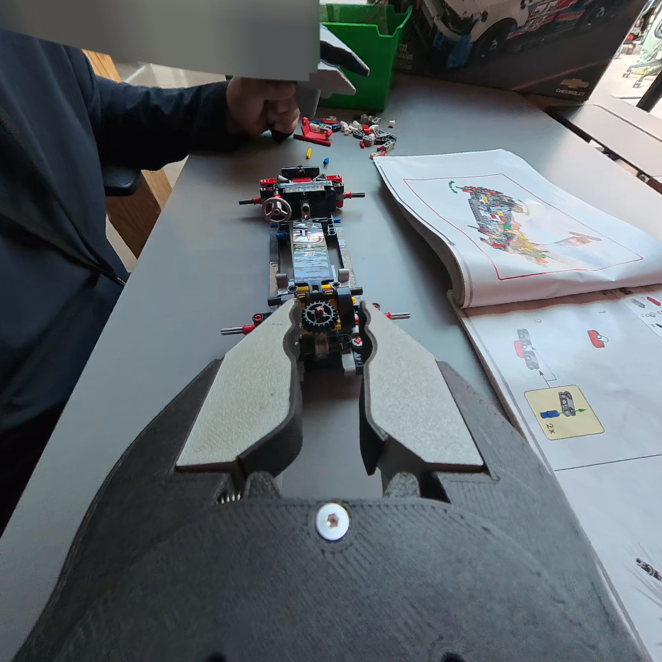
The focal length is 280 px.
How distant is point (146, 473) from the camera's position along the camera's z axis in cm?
6.1

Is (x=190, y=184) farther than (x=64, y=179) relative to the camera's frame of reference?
Yes

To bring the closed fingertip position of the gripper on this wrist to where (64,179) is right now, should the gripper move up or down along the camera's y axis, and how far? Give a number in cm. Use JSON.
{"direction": "up", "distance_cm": 11.9}

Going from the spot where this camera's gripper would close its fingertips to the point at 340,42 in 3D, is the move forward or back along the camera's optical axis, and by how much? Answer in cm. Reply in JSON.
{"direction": "forward", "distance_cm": 15.2}

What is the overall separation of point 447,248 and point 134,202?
1.099m

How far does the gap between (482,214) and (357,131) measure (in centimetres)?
25.7

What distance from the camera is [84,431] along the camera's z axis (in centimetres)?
16.8

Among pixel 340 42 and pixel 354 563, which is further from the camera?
pixel 340 42

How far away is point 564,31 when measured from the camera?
0.463 m

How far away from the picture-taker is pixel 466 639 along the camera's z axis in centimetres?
3.8

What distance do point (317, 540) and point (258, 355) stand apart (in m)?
0.060

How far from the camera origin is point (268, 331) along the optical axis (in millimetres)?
108

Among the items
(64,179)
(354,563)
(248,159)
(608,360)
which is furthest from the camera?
(248,159)

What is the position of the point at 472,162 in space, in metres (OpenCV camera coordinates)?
(0.184, -0.219, 0.361)

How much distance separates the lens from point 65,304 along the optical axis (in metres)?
0.233

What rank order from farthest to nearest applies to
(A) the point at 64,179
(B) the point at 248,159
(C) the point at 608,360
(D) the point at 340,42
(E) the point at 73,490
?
1. (B) the point at 248,159
2. (D) the point at 340,42
3. (A) the point at 64,179
4. (C) the point at 608,360
5. (E) the point at 73,490

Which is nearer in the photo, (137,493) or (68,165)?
(137,493)

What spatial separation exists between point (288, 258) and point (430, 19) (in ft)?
2.111

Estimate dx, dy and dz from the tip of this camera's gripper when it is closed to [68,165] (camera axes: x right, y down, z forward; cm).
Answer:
(-23.7, -13.5, 9.8)

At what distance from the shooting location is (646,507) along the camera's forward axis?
0.146 metres

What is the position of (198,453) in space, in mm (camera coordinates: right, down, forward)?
(-31, 29, 65)

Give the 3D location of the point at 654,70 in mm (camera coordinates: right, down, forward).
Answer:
(3066, -2471, 2631)

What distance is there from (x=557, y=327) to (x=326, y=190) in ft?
0.718

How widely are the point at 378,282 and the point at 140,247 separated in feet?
3.648

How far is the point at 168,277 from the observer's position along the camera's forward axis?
246 millimetres

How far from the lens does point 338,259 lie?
0.780 feet

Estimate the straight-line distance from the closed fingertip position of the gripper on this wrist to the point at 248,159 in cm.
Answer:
33.1
